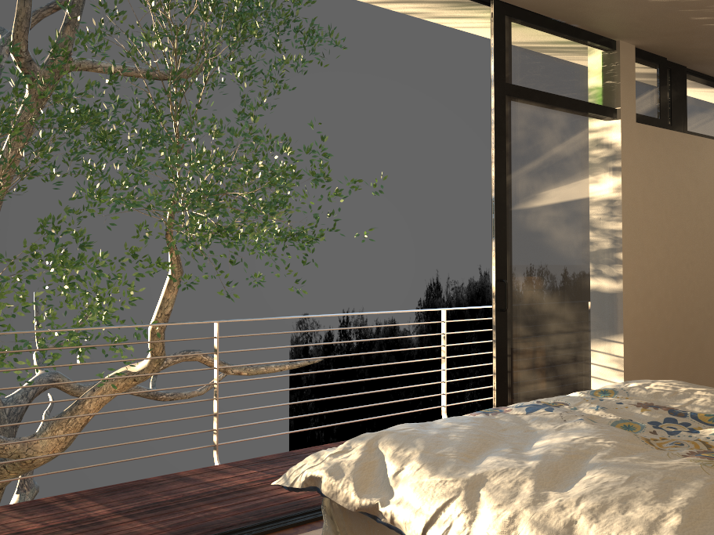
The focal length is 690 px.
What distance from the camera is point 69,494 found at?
3.36m

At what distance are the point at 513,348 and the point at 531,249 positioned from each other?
553 mm

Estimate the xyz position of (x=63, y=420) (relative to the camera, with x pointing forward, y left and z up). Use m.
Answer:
(9.71, 3.94, -2.05)

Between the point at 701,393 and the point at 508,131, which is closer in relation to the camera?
the point at 701,393

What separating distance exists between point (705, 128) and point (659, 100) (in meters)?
0.72

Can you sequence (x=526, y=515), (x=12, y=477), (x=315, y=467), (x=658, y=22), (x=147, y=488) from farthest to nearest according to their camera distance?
(x=12, y=477) → (x=658, y=22) → (x=147, y=488) → (x=315, y=467) → (x=526, y=515)

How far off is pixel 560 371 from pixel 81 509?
251cm

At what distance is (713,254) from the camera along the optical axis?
479 cm

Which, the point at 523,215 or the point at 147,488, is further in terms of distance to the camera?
the point at 523,215

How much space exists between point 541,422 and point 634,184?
264cm

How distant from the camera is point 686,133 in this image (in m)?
4.70

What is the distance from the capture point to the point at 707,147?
4750 mm

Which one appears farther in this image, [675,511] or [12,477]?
[12,477]

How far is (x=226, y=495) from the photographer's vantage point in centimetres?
329

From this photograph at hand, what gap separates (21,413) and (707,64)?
1041 centimetres

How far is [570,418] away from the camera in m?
2.09

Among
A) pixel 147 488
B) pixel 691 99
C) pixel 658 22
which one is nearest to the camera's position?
pixel 147 488

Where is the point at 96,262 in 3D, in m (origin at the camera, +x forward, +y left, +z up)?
(6.21, 2.25, 0.05)

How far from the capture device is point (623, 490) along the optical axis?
1.42m

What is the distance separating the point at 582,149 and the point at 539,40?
688 mm

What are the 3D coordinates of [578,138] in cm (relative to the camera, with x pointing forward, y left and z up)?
(397, -130, 76)

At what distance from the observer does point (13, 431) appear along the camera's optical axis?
421 inches

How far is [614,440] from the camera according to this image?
1.78 meters
